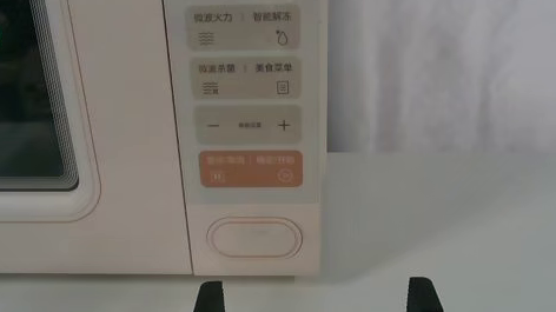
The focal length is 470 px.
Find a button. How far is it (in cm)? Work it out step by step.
Position in the image: (236, 237)
Opposite edges: (207, 237), (302, 237)
Apparent size = 302 - 207 = 95 px
Physical size ≈ 5.7 cm
Depth = focal length · physical size / apparent size = 470 · 5.7 / 95 = 28.2 cm
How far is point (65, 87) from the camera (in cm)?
25.4
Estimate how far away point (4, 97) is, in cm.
25.9
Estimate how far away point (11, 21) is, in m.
0.242
